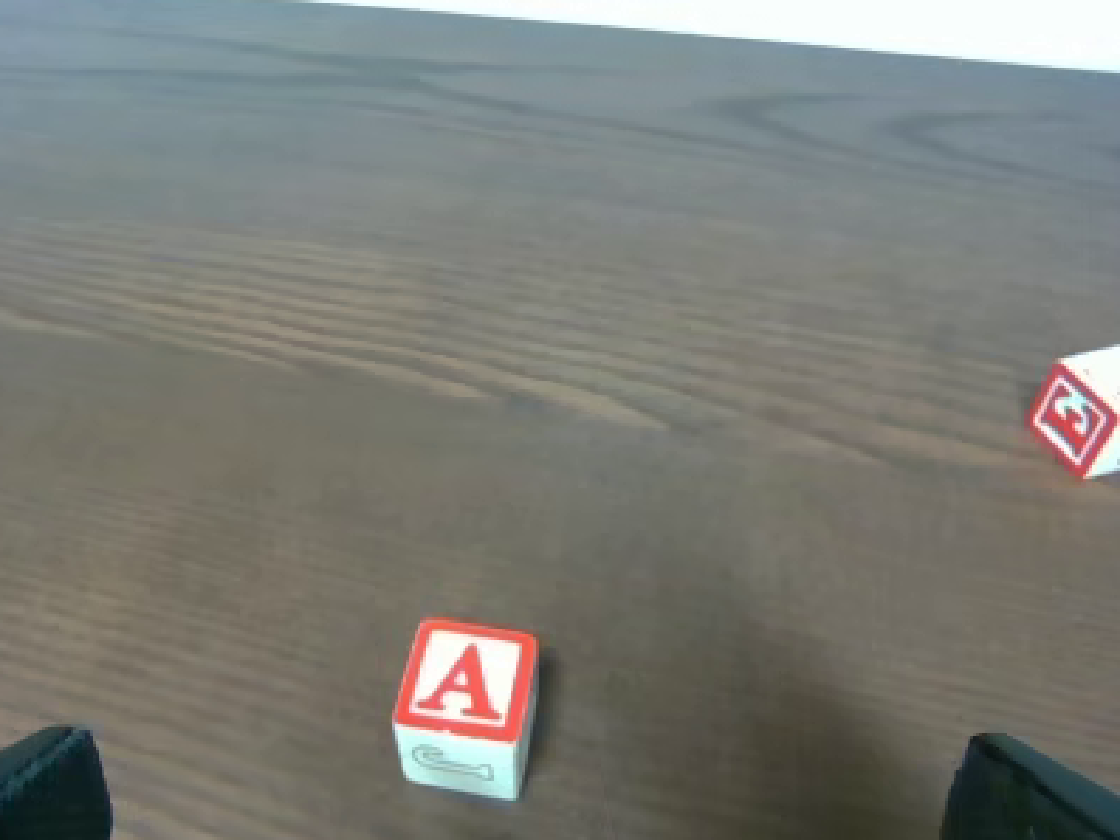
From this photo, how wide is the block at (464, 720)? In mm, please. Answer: Roughly 31 mm.
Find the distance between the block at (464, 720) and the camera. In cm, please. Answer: It's roughly 21.2 cm from the lens.
